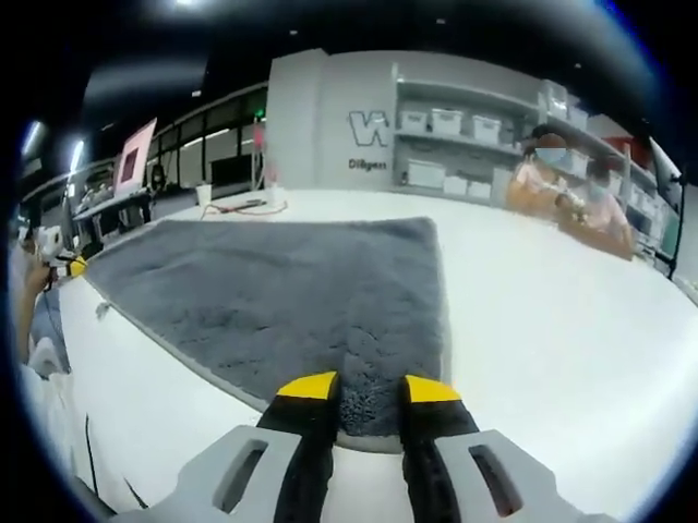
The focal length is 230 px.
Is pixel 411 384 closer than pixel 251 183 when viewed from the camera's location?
Yes

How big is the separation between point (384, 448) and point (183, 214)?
93.4 centimetres

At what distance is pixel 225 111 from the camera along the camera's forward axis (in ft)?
9.511

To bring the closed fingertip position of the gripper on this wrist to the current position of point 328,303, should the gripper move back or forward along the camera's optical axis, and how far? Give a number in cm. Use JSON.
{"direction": "forward", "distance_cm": 5.0}

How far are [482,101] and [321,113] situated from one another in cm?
189.2

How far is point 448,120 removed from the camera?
5.356ft

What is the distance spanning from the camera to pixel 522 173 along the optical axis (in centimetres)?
95.4

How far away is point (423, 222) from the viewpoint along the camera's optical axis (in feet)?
1.158

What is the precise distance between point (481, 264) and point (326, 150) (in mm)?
2782

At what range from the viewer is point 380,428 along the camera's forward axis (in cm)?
8.9

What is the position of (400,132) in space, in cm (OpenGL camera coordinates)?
(35.0, 128.9, -184.7)

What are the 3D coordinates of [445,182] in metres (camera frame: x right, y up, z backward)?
(0.820, 0.884, -2.080)

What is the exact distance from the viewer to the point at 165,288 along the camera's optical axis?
0.189 m

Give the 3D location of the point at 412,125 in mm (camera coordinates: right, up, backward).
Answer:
(481, 1408, -1880)

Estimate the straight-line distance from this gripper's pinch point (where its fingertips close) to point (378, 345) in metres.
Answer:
0.013

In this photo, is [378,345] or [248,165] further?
[248,165]

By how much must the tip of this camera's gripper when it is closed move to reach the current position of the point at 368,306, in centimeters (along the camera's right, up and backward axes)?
(-0.7, 2.8, -4.6)

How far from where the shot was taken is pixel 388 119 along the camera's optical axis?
226.7 cm

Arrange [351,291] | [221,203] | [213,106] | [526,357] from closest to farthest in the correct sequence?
[526,357] < [351,291] < [221,203] < [213,106]

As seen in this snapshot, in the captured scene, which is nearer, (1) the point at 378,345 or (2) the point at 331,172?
(1) the point at 378,345

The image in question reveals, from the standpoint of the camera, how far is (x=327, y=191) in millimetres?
1027

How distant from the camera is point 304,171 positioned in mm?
2548

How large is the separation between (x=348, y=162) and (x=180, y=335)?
2.809 metres

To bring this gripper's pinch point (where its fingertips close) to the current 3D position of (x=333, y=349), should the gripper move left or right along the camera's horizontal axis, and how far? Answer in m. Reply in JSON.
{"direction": "left", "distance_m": 0.029}

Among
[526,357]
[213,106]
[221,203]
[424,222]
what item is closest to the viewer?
[526,357]

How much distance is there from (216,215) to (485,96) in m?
2.407

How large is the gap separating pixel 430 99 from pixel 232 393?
287.2 centimetres
